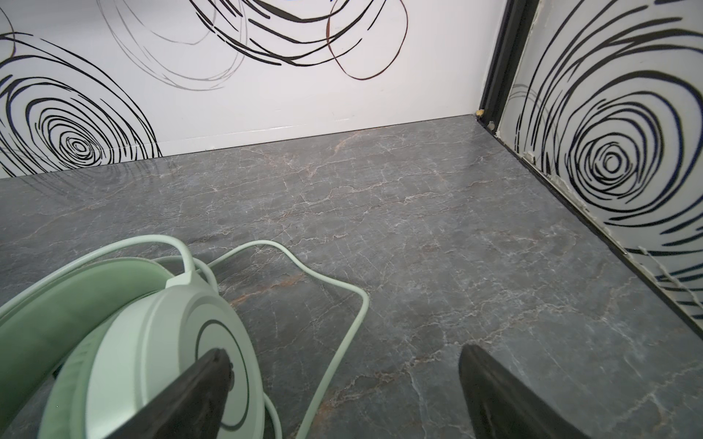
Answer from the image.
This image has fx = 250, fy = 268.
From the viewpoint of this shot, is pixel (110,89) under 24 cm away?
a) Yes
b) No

b) No

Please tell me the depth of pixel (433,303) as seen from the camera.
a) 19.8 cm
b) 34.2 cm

a) 19.8 cm

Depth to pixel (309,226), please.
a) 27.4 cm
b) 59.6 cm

a) 27.4 cm

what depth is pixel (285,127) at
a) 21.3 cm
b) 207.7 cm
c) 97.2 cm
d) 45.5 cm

d) 45.5 cm

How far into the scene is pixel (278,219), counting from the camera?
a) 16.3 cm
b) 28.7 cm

b) 28.7 cm

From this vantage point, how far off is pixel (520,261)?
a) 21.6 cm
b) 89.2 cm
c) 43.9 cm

a) 21.6 cm

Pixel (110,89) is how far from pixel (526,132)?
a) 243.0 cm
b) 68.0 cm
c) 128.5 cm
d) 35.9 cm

b) 68.0 cm

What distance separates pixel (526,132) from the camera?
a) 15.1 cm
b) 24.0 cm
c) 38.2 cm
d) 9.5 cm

c) 38.2 cm

